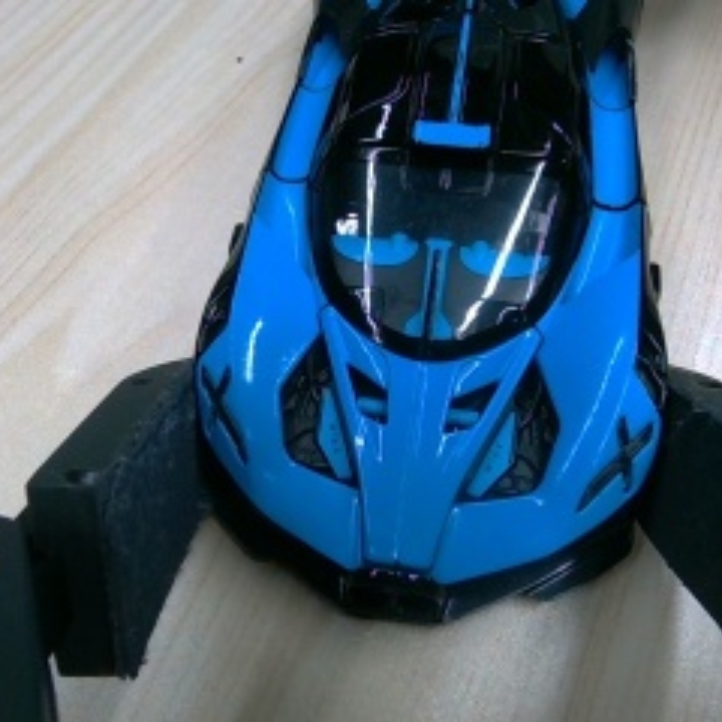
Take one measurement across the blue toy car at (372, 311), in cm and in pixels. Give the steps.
True size ≈ 6.0 cm
Endpoints: (206, 311), (654, 311)
Size in pixels = 654 − 206 = 448 px
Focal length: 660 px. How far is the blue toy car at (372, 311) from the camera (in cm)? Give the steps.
Distance = focal length × true size ÷ size in pixels = 660 × 6.0 ÷ 448 = 8.8 cm
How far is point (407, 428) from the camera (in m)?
0.081
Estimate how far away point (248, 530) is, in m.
0.086
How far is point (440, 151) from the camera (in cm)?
9.3
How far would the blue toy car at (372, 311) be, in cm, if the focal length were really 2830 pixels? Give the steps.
Distance = focal length × true size ÷ size in pixels = 2830 × 6.0 ÷ 448 = 37.9 cm
